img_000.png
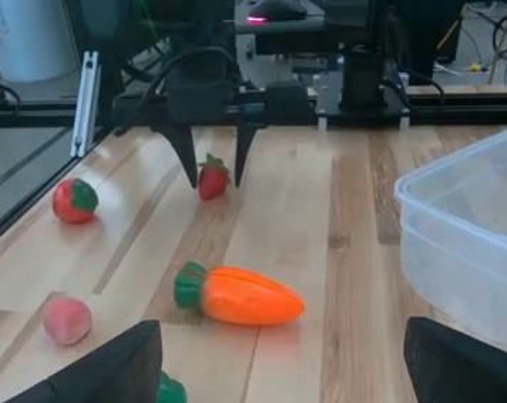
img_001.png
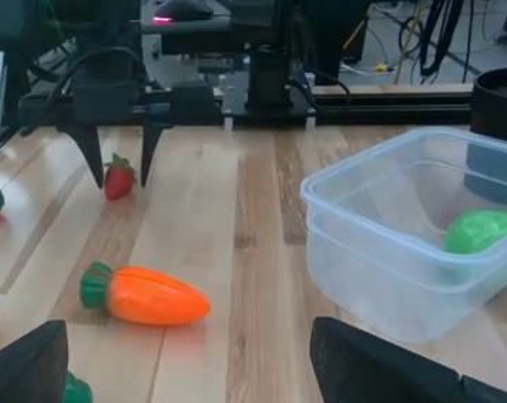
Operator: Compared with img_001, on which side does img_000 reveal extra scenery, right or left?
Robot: Left.
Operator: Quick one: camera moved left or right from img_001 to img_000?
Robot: Left.
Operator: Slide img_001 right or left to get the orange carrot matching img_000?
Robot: Right.
